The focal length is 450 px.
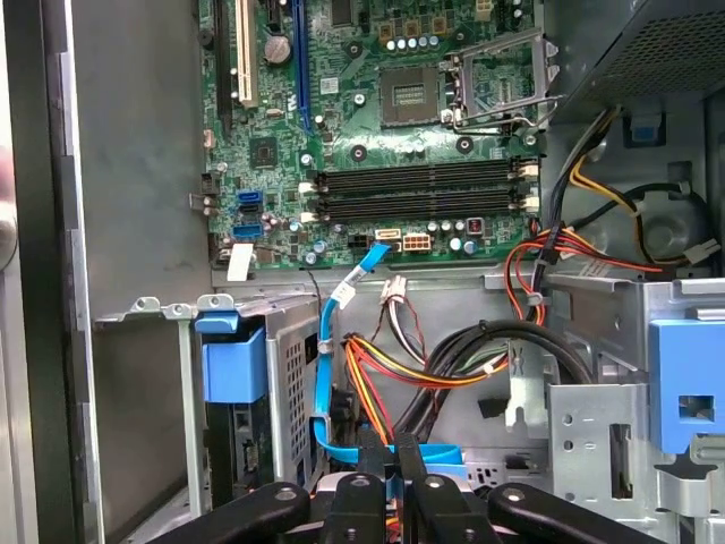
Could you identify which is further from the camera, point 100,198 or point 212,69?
point 212,69

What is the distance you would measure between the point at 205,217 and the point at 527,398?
0.263 meters

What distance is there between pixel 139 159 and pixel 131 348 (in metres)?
0.115

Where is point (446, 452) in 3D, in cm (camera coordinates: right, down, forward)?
(3.4, 6.9, 17.7)

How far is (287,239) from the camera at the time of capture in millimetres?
334

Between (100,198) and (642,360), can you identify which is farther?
(100,198)

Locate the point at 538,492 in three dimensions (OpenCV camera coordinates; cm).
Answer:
(4.0, 4.9, 10.2)

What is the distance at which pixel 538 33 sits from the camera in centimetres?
28.1

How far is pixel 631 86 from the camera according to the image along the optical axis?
0.253 meters

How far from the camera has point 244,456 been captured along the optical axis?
0.660 ft

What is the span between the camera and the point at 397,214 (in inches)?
12.43

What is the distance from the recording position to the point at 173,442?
0.288m

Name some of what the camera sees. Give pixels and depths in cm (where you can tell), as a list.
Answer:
- looping blue data cable (327, 374)
- disk (245, 452): 20.2 cm

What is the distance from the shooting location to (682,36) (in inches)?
7.85

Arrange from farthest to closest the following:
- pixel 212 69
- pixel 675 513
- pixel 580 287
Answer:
pixel 212 69 > pixel 580 287 > pixel 675 513

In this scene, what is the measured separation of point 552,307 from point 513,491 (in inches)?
8.42

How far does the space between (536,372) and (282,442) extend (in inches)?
6.17

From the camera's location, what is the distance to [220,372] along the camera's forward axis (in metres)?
0.196
